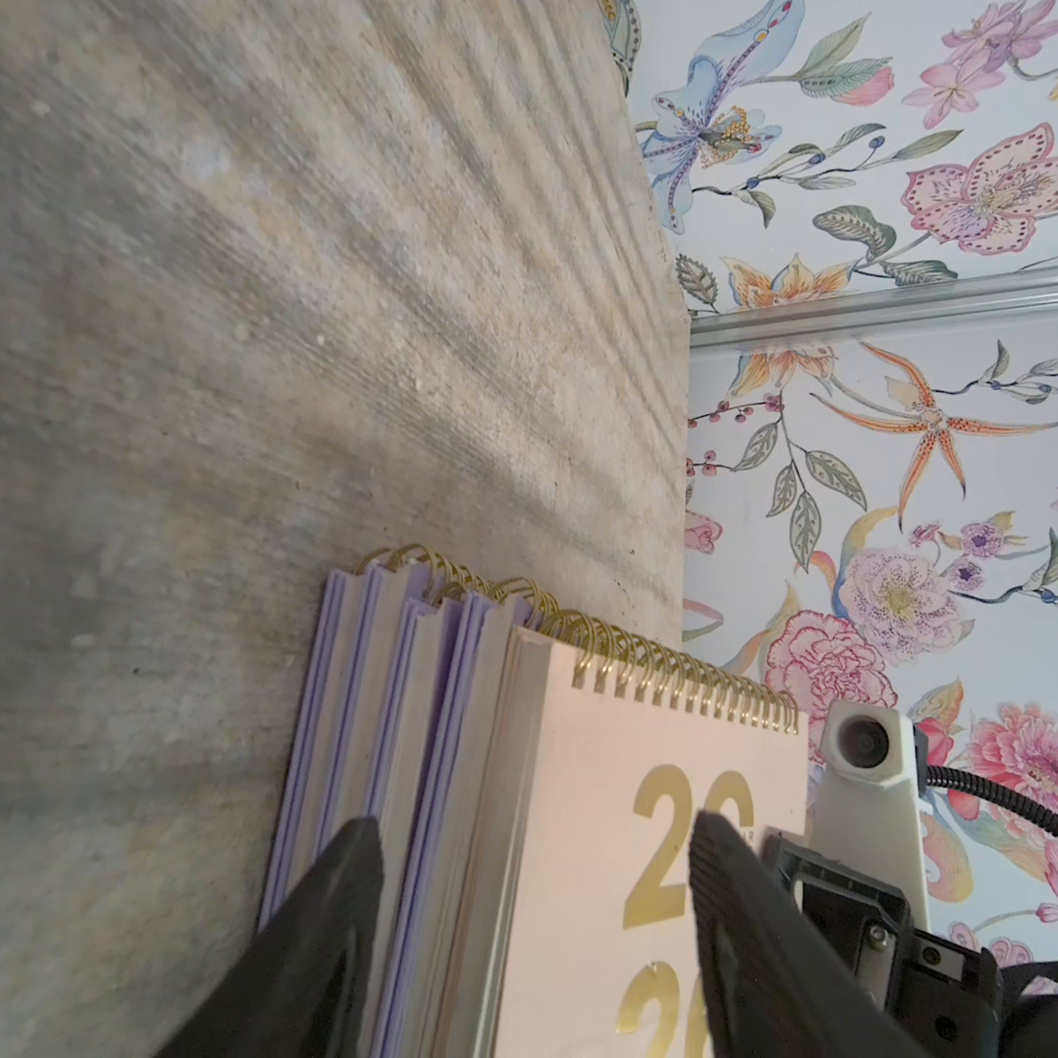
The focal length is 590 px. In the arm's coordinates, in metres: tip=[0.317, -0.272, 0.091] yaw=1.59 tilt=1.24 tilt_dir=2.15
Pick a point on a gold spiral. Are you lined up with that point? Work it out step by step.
Gold spiral: pixel (627, 666)
Where the gripper would land if it went straight down: (187, 782)
Gap right in the picture ≈ 0.065 m
Gap up in the picture ≈ 0.017 m
Picture right, in the arm's axes = (cos(yaw), sin(yaw)) = (cos(1.59), sin(1.59)) = (-0.019, 1.000)
Picture up, in the arm's axes = (-sin(yaw), cos(yaw)) = (-1.000, -0.019)
Move = gap right · picture right + gap up · picture up = 0.065 · (-0.019, 1.000) + 0.017 · (-1.000, -0.019) = (-0.018, 0.065) m
Goal = tip + move = (0.317, -0.272) + (-0.018, 0.065) = (0.299, -0.207) m
Length of the move = √((-0.018)² + 0.065²) = 0.067 m
Lined up (within 0.02 m)? 0.067 ≥ 0.02, so no
